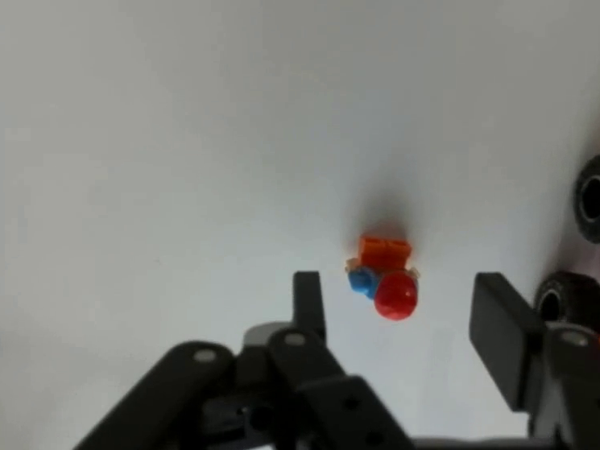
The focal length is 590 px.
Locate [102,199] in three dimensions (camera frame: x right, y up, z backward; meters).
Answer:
(-0.062, 0.008, -0.186)

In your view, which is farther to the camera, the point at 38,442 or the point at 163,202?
the point at 38,442

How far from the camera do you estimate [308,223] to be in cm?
19.1

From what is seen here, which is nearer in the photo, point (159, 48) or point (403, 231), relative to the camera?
point (159, 48)

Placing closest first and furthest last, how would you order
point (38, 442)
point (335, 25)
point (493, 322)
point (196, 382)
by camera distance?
1. point (196, 382)
2. point (493, 322)
3. point (335, 25)
4. point (38, 442)

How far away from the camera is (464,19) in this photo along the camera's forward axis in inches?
6.79

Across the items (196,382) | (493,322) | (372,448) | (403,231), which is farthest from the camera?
(403,231)

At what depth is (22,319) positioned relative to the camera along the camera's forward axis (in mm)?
199

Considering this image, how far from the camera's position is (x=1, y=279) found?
194 mm

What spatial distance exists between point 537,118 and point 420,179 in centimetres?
3.9

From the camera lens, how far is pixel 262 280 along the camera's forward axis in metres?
0.20

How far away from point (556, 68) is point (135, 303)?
0.15 metres

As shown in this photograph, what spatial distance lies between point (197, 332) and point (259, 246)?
38mm

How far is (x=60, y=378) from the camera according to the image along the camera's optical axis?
0.678ft

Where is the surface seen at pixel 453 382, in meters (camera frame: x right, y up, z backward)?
(0.055, -0.057, -0.213)

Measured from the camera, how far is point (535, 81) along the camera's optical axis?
179mm

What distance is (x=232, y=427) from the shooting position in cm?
11.6

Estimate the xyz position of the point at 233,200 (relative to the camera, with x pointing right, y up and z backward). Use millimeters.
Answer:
(-21, 8, -188)

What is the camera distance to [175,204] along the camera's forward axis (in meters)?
0.19

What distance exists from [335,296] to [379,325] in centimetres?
1.9

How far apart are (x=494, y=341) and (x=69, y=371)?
5.66 inches

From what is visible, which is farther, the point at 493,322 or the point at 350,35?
the point at 350,35
